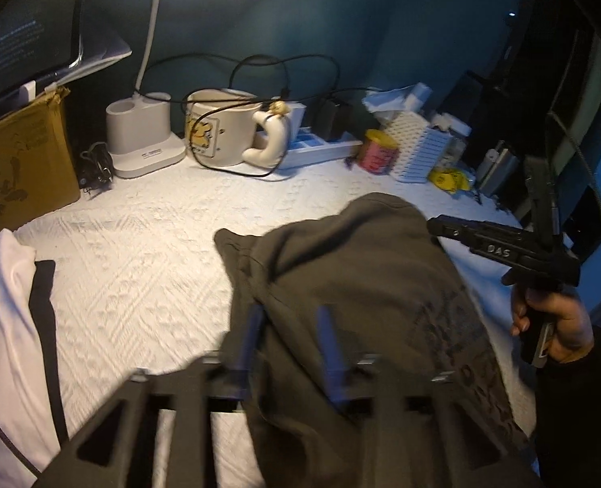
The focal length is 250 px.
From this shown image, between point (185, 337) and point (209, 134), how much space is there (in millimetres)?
223

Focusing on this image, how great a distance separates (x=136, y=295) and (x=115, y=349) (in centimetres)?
4.7

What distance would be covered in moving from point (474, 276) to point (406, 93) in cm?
31.0

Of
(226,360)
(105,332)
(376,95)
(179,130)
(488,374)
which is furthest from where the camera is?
(376,95)

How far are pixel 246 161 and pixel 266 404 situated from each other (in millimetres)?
281

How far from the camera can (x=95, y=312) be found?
14.0cm

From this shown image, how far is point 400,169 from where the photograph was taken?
0.394 meters

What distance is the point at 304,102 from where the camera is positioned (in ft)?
1.072

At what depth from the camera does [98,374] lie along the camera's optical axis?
0.113 m

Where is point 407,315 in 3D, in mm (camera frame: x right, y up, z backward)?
(94, -62, -197)

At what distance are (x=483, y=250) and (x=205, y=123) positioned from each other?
0.317 metres

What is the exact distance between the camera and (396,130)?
1.226 ft

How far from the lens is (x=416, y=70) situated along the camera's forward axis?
30.8 cm

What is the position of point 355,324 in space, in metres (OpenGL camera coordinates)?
(0.043, -0.062, -0.181)

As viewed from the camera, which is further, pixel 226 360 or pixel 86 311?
pixel 86 311

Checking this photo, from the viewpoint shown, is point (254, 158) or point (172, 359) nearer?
point (172, 359)

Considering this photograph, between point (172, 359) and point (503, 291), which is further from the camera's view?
point (503, 291)

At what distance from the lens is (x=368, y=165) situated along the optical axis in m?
0.389

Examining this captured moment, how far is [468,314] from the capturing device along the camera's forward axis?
0.753ft

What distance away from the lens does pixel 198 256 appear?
0.205 m

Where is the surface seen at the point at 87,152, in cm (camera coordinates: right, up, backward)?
(-25.5, 11.3, -20.3)

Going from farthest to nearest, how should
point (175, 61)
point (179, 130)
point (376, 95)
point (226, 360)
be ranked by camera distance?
point (376, 95)
point (179, 130)
point (175, 61)
point (226, 360)

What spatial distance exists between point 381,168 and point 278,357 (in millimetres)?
345
